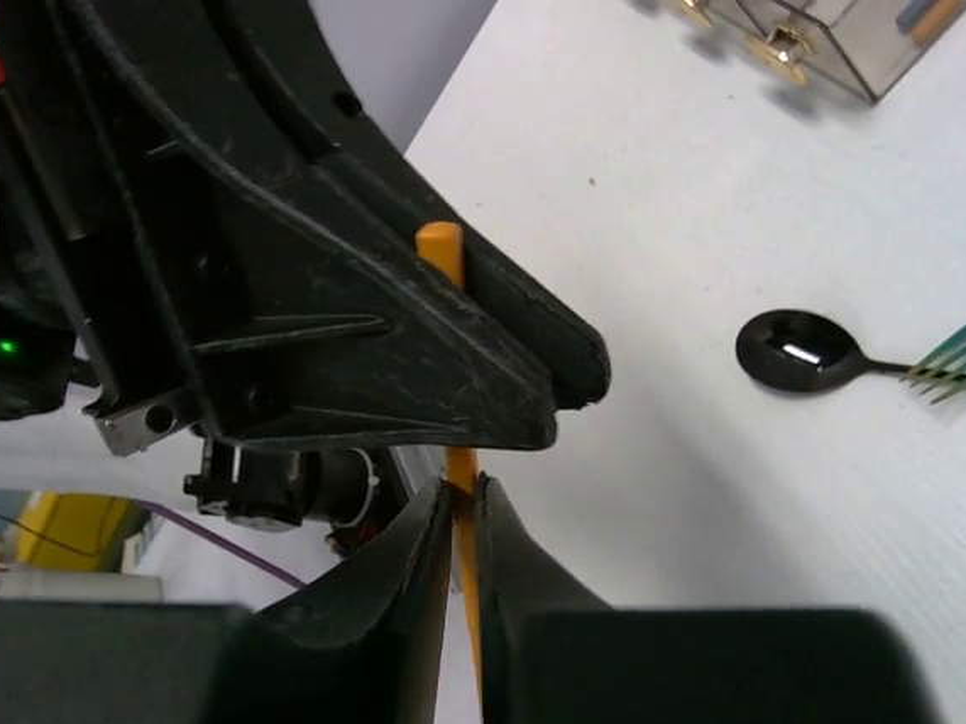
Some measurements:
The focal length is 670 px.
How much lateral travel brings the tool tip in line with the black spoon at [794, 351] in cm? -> 14.4 to the right
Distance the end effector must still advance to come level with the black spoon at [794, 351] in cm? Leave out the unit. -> 13.4
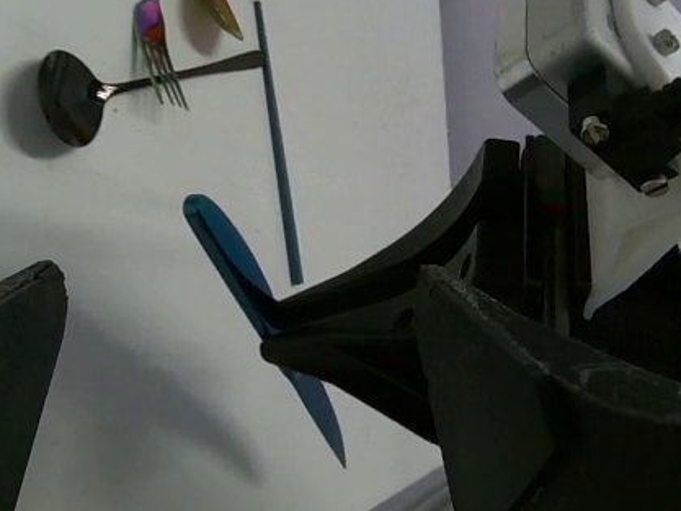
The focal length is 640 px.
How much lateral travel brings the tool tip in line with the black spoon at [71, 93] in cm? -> 6.8 to the left
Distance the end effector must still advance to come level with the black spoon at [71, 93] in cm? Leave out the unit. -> 10.6
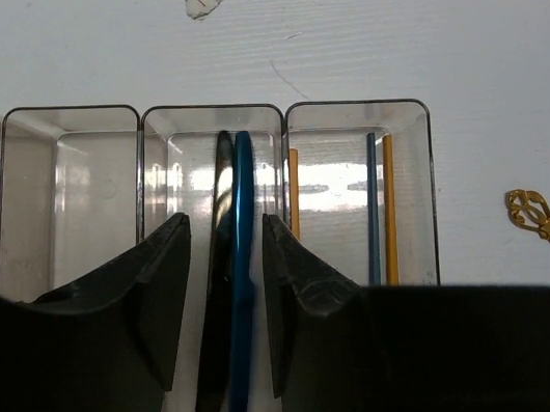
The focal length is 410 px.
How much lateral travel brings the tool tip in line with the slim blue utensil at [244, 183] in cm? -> 0.7 to the right
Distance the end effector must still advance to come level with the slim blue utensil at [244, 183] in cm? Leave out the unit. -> 6.7
